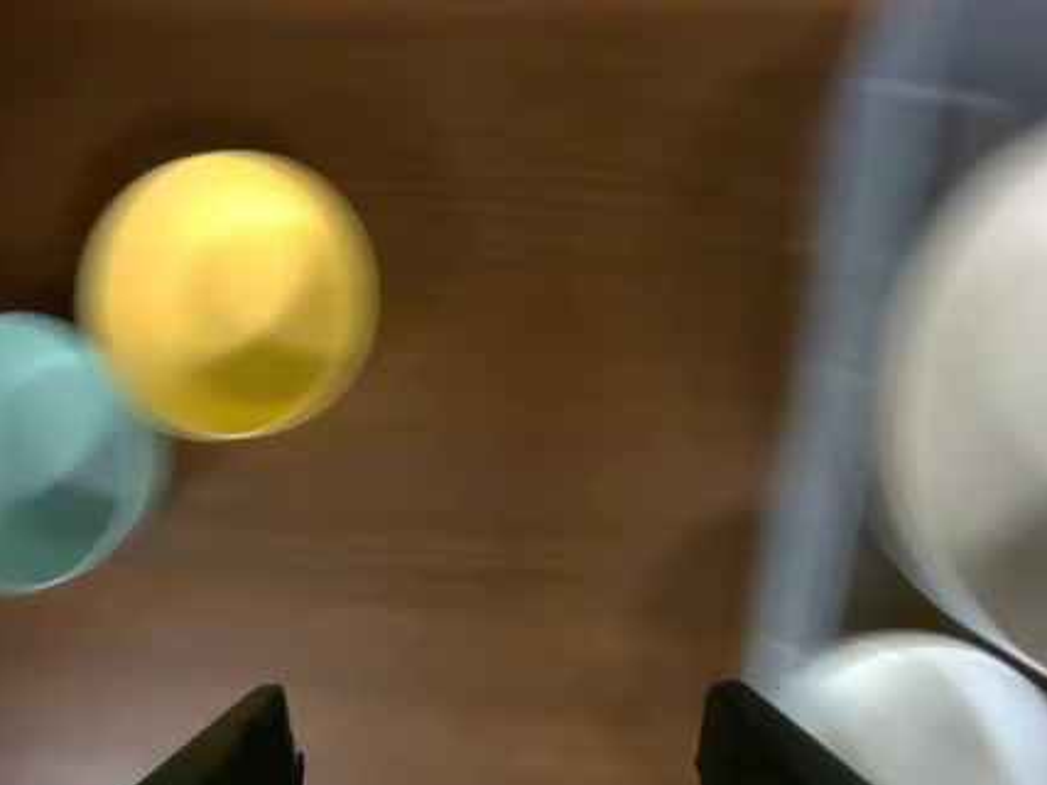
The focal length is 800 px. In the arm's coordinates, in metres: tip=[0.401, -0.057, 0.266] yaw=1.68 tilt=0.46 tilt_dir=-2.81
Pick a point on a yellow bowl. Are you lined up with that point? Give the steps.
Yellow bowl: at (229, 280)
Spot straight below the gripper: (567, 512)
Offset right in the image: about -0.162 m
Offset up in the image: about 0.106 m
Image right, in the arm's axes = (cos(yaw), sin(yaw)) = (cos(1.68), sin(1.68)) = (-0.109, 0.994)
Image up, in the arm's axes = (-sin(yaw), cos(yaw)) = (-0.994, -0.109)
Move = offset right * image right + offset up * image up = -0.162 * (-0.109, 0.994) + 0.106 * (-0.994, -0.109) = (-0.088, -0.173) m
Target = tip + move = (0.401, -0.057) + (-0.088, -0.173) = (0.313, -0.230) m
Length of the move = sqrt((-0.088)^2 + (-0.173)^2) = 0.194 m
Lined up (within 0.02 m)? 0.194 >= 0.02, so no
